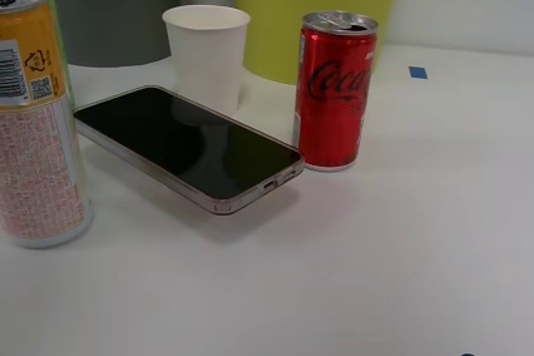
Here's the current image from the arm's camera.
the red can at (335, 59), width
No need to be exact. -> 49 millimetres
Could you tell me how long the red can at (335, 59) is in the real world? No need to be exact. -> 112 millimetres
